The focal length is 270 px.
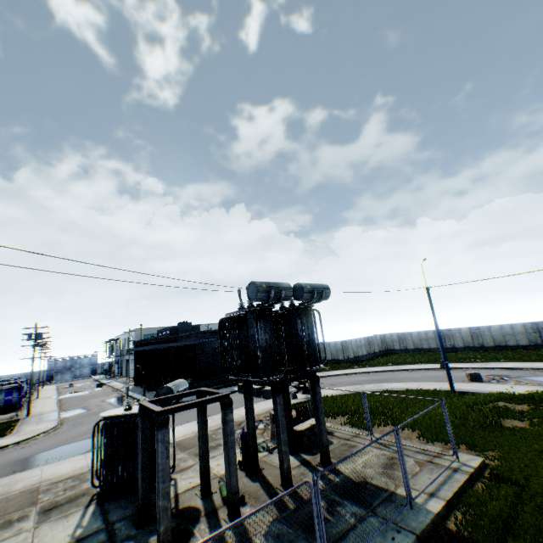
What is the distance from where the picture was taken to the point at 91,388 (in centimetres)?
5044

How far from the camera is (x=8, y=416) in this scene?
3061cm

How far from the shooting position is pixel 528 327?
34719mm

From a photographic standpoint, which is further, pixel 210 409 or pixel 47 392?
pixel 47 392

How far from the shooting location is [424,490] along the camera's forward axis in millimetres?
8805

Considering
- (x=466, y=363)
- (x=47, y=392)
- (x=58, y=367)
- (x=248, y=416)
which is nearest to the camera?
(x=248, y=416)

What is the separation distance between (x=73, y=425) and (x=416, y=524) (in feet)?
90.4

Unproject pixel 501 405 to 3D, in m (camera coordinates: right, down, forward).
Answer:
(12.34, 7.16, 14.55)

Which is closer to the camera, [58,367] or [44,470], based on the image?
[44,470]

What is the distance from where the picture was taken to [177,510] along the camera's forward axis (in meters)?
9.30

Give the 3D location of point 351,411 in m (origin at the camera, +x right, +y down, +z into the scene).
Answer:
(5.10, 8.93, 17.27)

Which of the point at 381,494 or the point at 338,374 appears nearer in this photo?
the point at 381,494

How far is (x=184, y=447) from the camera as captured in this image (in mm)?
14984

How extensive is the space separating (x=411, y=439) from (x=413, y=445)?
144 centimetres

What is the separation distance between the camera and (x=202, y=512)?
9047 mm

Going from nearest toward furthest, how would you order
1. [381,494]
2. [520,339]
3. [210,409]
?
[381,494] → [210,409] → [520,339]

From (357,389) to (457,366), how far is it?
532 inches

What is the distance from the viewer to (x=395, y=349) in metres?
48.2

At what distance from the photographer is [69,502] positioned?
10.6 m

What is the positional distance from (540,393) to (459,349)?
2988cm

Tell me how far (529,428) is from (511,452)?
322 cm

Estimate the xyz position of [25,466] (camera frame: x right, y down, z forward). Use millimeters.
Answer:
(-14085, 11128, 15516)

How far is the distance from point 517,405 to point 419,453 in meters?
7.61
